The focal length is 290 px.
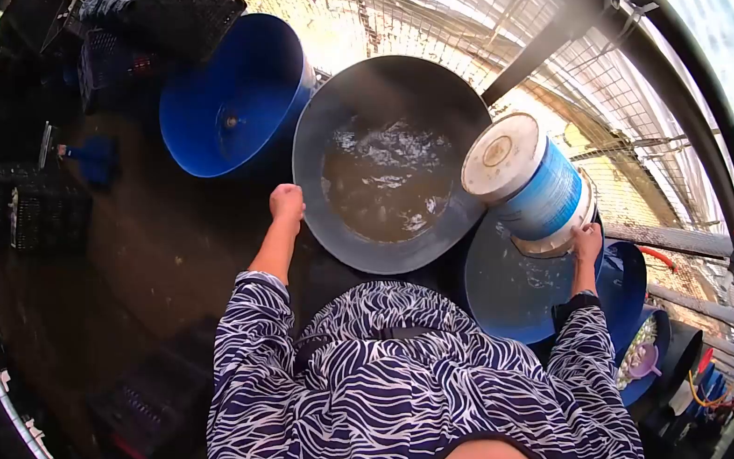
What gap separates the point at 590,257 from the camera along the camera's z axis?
42.9 cm

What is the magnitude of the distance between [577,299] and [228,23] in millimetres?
1226

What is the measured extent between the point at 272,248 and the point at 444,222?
2.563 ft

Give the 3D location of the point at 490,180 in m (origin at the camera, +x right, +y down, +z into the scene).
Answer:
(0.253, -0.098, 0.540)

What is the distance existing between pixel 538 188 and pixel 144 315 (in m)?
1.865

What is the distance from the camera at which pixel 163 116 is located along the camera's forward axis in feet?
2.525

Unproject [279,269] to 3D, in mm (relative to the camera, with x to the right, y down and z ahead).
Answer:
(-128, 60, 405)

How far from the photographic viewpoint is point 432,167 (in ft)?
3.527

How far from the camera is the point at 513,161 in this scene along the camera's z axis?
1.644 ft

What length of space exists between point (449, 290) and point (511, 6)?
4.226 feet

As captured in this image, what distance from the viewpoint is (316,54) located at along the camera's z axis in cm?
105.7

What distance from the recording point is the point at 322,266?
0.730 m

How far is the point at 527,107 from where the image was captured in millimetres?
1646

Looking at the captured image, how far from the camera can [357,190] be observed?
3.573 ft

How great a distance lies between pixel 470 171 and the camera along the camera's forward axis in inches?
24.47

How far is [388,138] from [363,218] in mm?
324

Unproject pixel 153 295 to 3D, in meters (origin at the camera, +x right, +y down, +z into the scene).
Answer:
(-1.138, 0.377, 1.187)
